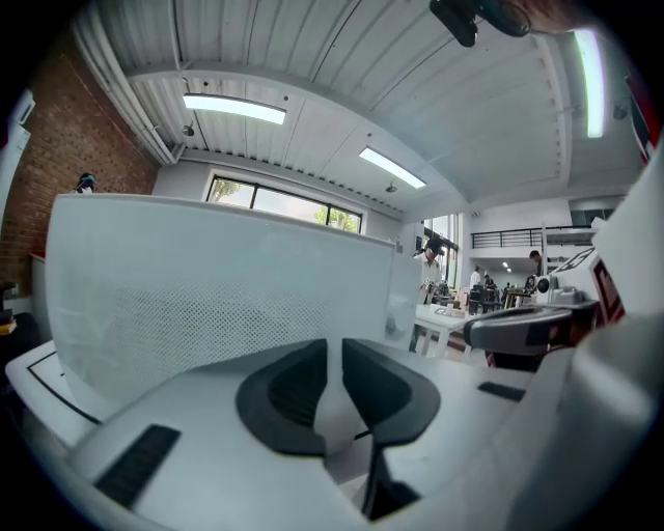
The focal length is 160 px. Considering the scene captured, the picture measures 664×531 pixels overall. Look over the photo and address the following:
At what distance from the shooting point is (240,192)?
265.5cm

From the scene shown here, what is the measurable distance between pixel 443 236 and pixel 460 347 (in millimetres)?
5055

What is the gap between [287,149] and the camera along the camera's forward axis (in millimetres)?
2180

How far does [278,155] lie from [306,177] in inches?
28.62

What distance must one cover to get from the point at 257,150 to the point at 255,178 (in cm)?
56.0

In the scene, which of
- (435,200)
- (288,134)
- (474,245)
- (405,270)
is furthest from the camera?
(474,245)

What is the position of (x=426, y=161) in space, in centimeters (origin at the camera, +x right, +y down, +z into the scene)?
(128.8, -143.3, 174.0)

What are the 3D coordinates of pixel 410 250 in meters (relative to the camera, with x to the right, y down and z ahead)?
(2.315, -0.436, 4.431)

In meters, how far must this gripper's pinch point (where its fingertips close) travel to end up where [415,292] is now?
0.129

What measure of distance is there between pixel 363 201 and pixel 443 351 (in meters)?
3.373

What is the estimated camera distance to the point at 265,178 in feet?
8.670

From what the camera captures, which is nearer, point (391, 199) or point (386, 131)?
point (386, 131)

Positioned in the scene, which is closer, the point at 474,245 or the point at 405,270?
the point at 405,270

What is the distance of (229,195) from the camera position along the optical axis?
2564mm

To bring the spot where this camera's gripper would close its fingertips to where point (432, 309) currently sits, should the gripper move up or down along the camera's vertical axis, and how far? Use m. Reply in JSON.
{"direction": "down", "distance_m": 0.371}

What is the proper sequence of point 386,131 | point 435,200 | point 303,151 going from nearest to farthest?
1. point 386,131
2. point 303,151
3. point 435,200

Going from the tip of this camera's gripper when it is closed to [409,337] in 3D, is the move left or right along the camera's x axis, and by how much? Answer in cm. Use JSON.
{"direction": "right", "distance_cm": 9.2}

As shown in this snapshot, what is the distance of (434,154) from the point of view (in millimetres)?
1750

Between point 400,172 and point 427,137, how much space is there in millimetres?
605

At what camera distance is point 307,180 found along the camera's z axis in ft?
9.523

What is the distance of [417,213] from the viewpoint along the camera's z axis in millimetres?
3640

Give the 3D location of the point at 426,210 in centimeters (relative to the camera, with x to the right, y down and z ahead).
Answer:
(227.8, -134.2, 337.8)

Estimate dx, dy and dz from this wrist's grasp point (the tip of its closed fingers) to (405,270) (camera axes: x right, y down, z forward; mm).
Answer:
(79, -47, 71)

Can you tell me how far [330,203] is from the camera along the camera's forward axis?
347.5cm

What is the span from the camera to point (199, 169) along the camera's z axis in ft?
6.860

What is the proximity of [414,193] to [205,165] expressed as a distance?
421.0 centimetres

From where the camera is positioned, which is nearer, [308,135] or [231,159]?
[308,135]
